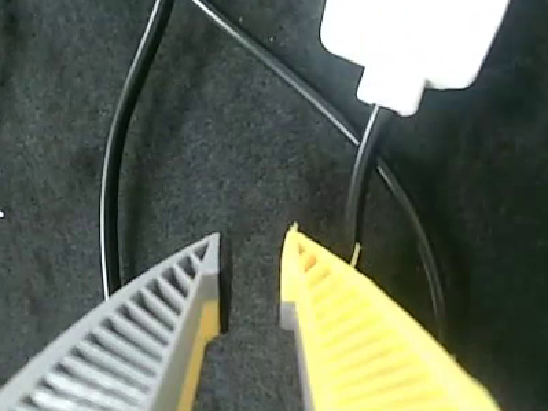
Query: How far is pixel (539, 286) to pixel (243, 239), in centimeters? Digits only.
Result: 6.5
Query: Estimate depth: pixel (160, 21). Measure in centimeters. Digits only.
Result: 15.0
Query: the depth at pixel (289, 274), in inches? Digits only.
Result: 4.7
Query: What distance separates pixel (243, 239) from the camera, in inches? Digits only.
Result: 6.0
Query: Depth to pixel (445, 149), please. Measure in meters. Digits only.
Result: 0.136
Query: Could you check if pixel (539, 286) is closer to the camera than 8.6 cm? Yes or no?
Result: No
